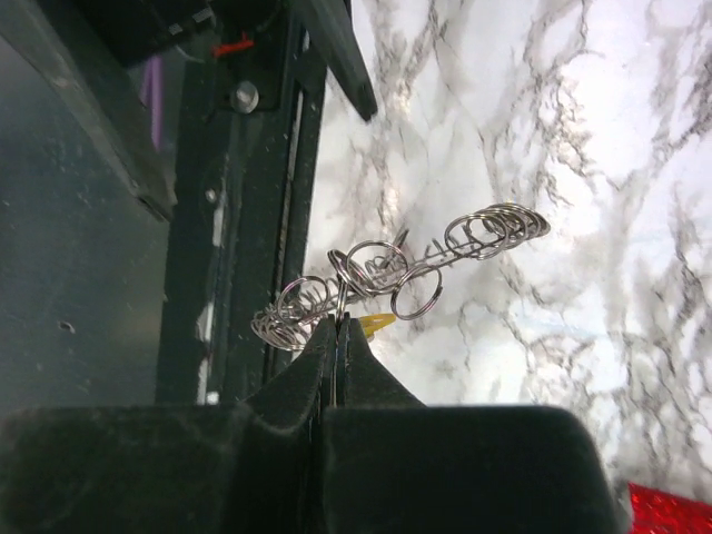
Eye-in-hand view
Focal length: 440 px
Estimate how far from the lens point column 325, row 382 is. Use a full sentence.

Looking through the camera, point column 325, row 382 is about 3.6 inches away.

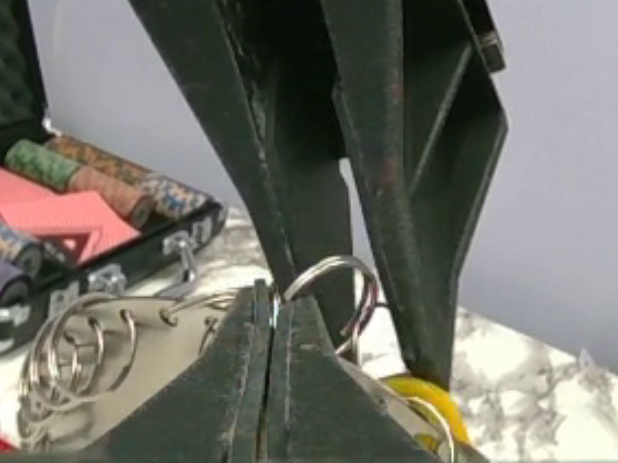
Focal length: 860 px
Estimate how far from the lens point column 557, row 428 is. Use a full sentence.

Looking through the camera, point column 557, row 428 is about 25.7 inches away.

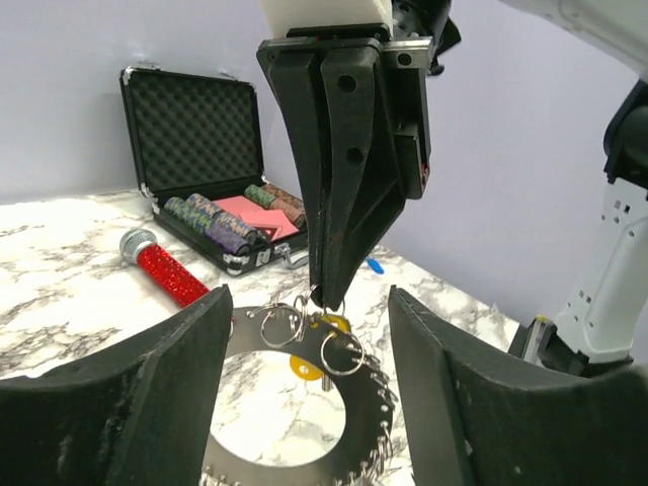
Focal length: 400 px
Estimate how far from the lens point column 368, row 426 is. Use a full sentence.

Looking through the camera, point column 368, row 426 is about 7.8 inches away.

